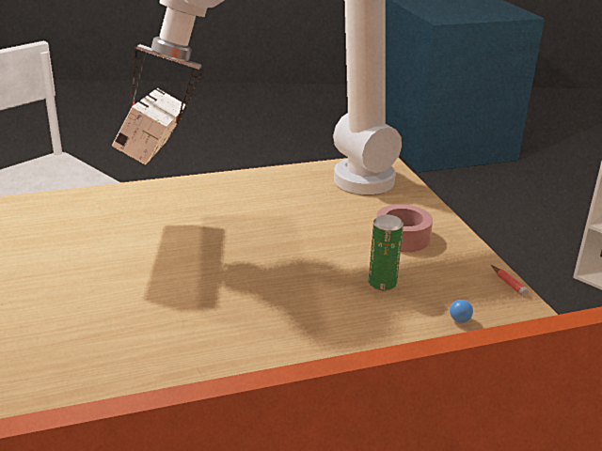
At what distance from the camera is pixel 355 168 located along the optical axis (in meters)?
1.711

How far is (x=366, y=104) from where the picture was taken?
1619 millimetres

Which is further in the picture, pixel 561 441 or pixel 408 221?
pixel 408 221

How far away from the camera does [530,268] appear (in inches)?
114.60

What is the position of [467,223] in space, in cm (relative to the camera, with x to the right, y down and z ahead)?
(71.3, -1.0, 321.1)

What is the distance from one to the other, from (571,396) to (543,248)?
246.1cm

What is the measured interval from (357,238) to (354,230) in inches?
1.22

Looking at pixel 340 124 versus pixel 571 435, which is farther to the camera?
pixel 340 124

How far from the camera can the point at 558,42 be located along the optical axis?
463.8 centimetres

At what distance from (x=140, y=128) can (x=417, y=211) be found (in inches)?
23.01

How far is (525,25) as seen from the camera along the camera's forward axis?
3.420 meters

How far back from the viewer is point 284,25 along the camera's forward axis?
4.543 meters

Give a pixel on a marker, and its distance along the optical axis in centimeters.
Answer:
(511, 281), 138.9 centimeters

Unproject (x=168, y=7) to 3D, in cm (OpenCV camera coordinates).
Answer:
(-23.4, -38.6, 133.4)

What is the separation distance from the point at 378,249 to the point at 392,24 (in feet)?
8.470

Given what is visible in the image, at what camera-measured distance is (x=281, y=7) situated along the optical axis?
4487 mm

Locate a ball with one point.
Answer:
[461,311]

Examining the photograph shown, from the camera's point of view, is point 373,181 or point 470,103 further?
point 470,103

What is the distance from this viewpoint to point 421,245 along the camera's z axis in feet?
4.918
